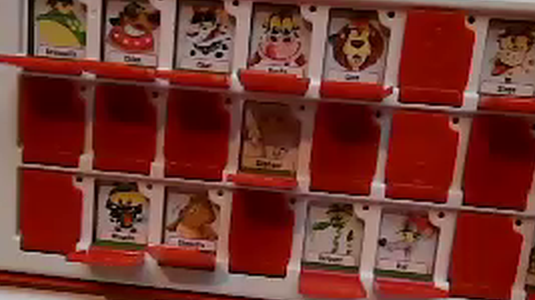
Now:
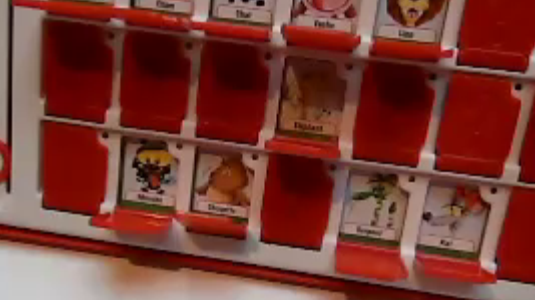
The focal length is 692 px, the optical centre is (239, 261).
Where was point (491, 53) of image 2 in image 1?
[429, 90]
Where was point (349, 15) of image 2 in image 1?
[300, 62]
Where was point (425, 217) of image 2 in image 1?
[381, 242]
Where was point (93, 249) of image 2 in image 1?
[70, 287]
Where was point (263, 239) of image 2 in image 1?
[231, 269]
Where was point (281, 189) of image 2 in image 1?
[246, 222]
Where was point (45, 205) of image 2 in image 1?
[23, 247]
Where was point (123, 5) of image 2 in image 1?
[93, 60]
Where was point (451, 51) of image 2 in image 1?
[393, 89]
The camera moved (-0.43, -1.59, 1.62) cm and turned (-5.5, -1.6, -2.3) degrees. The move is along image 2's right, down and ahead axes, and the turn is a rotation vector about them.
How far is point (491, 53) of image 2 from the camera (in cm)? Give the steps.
Same point in image 1: (429, 90)
Lens distortion: small
Without the rotation = (429, 90) rotated by (5.5, 1.6, 2.3) degrees = (464, 24)
Disparity in y = 24 - 53 = -29 px
Pixels from centre = 24 - 261 = -237 px
Depth = (focal length * move down - pixels from centre * move ahead) / disparity = (692 * (-1.59) - (-237) * 1.62) / (-29) = (-1100.28 - (-383.94)) / (-29) = -716.34 / (-29) = 24.7 cm
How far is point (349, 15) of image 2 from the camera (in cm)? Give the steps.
Same point in image 1: (300, 62)
Lens distortion: small
Without the rotation = (300, 62) rotated by (5.5, 1.6, 2.3) degrees = (331, -10)
Disparity in y = -10 - 15 = -25 px
Pixels from centre = -10 - 261 = -271 px
Depth = (focal length * move down - pixels from centre * move ahead) / disparity = (692 * (-1.59) - (-271) * 1.62) / (-25) = (-1100.28 - (-439.02)) / (-25) = -661.26 / (-25) = 26.5 cm
